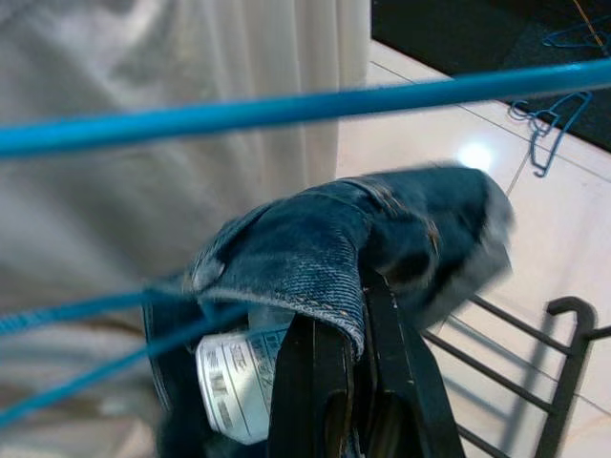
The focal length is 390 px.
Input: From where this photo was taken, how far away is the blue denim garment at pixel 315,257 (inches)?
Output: 3.3 in.
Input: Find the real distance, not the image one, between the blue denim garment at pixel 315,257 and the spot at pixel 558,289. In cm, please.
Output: 88.1 cm.
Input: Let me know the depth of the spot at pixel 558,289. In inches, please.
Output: 31.0 in.
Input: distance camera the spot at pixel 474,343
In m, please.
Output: 0.735 m.
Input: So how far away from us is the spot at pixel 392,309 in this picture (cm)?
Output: 8.1 cm.
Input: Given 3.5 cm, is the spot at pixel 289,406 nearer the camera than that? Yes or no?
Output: No.
